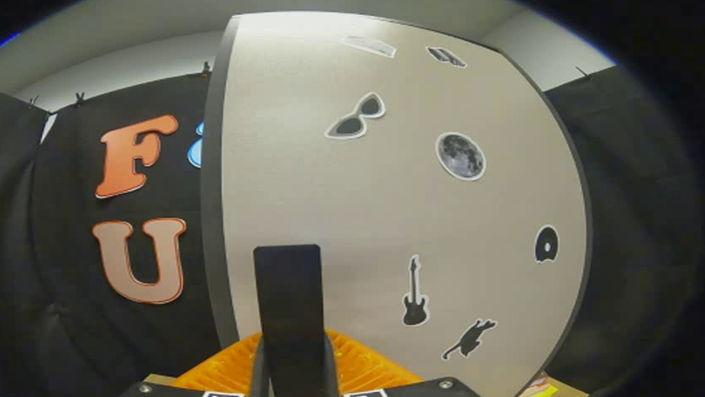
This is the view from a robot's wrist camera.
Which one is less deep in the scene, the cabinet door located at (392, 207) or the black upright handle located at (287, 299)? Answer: black upright handle
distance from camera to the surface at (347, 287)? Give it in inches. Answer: 6.8
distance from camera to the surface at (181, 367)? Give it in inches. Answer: 22.1
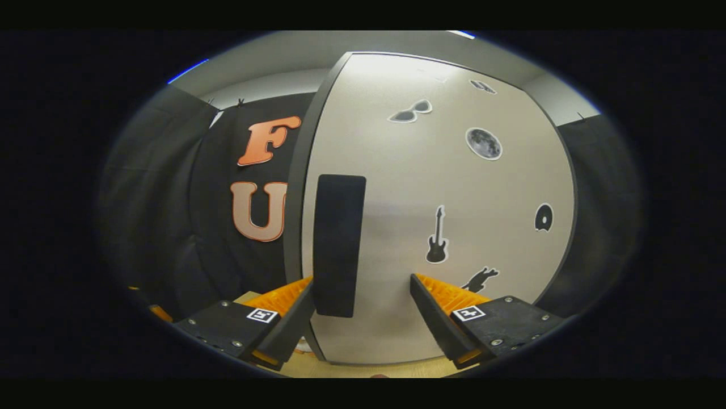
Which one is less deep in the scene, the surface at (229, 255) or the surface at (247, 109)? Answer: surface at (229, 255)
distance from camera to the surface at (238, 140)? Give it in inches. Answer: 32.9
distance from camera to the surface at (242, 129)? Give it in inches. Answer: 33.2
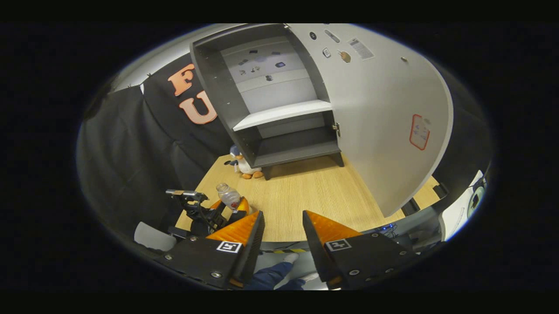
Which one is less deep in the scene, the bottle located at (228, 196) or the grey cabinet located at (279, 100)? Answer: bottle
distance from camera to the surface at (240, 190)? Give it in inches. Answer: 26.7
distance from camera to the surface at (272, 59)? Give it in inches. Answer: 23.2
